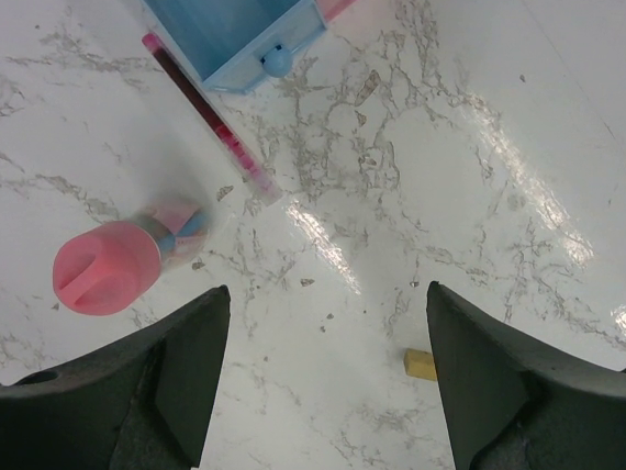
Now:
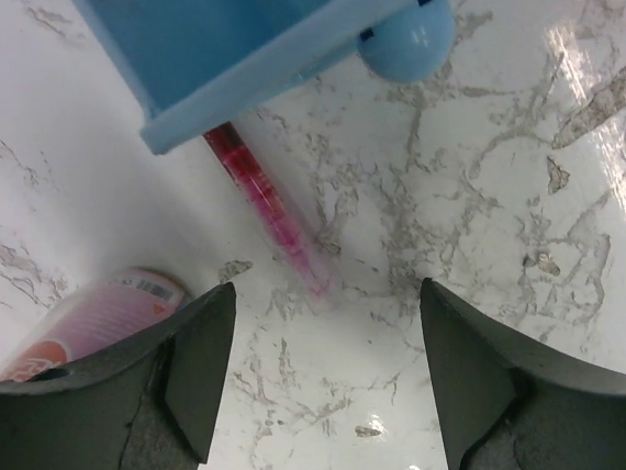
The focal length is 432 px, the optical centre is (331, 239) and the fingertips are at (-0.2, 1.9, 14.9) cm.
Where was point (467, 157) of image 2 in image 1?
[322, 116]
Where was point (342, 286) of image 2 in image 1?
[279, 190]
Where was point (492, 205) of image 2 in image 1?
[338, 136]
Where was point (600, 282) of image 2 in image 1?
[395, 165]
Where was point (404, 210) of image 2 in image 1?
[300, 145]
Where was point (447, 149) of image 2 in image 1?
[313, 114]
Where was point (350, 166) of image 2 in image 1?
[273, 128]
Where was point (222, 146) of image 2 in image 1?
[214, 124]
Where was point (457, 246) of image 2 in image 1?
[328, 159]
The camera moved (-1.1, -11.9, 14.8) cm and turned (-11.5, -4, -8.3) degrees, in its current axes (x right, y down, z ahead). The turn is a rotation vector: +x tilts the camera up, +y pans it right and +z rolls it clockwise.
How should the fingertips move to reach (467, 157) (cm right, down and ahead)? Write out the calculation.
Same point in image 1: (322, 116)
Lens distortion: small
Without the rotation = (322, 116) rotated by (11.5, 4, 8.3) degrees = (379, 17)
Disparity in y = 17 − 157 = -140 px
Pixels from centre = 17 − 239 = -222 px
Depth = (focal length × move down − pixels from centre × move ahead) / disparity = (432 × (-11.9) − (-222) × 14.8) / (-140) = (-5140.8 − (-3285.6)) / (-140) = -1855.2 / (-140) = 13.3 cm
Right of the camera = (x − centre x) × depth / focal length = (467 − 331) × 13.3 / 432 = 4.2 cm
Down from the camera = (y − centre y) × depth / focal length = (157 − 239) × 13.3 / 432 = -2.5 cm
From the fingertips = (right, down, depth) − fingertips = (4.2, -2.5, 13.3) − (-0.2, 1.9, 14.9) = (4.4, -4.4, -1.6) cm
Between the fingers? no
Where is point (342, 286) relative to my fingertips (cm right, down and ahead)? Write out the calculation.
Same point in image 1: (279, 190)
Lens distortion: small
Without the rotation = (279, 190) rotated by (11.5, 4, 8.3) degrees = (322, 94)
Disparity in y = 94 − 286 = -192 px
Pixels from centre = 94 − 239 = -145 px
Depth = (focal length × move down − pixels from centre × move ahead) / disparity = (432 × (-11.9) − (-145) × 14.8) / (-192) = (-5140.8 − (-2146)) / (-192) = -2994.8 / (-192) = 15.6 cm
Right of the camera = (x − centre x) × depth / focal length = (342 − 331) × 15.6 / 432 = 0.4 cm
Down from the camera = (y − centre y) × depth / focal length = (286 − 239) × 15.6 / 432 = 1.7 cm
From the fingertips = (right, down, depth) − fingertips = (0.4, 1.7, 15.6) − (-0.2, 1.9, 14.9) = (0.6, -0.2, 0.7) cm
Between the fingers? maybe
